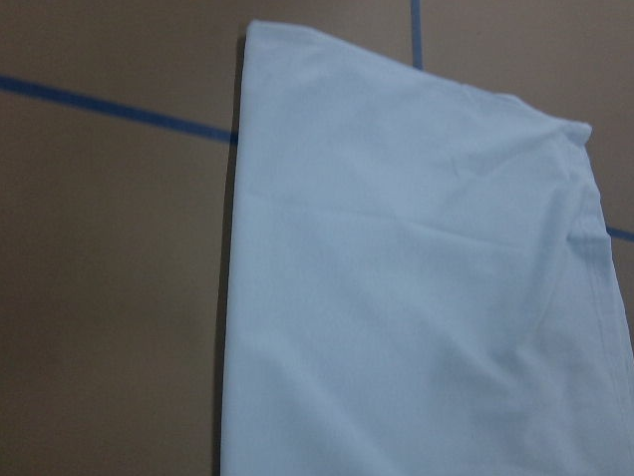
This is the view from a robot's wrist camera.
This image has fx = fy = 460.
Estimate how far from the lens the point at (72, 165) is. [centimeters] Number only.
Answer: 27.9
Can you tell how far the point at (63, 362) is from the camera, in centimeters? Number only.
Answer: 24.6
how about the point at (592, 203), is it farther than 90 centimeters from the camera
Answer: No
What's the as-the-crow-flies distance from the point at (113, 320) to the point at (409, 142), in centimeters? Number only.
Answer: 26.0
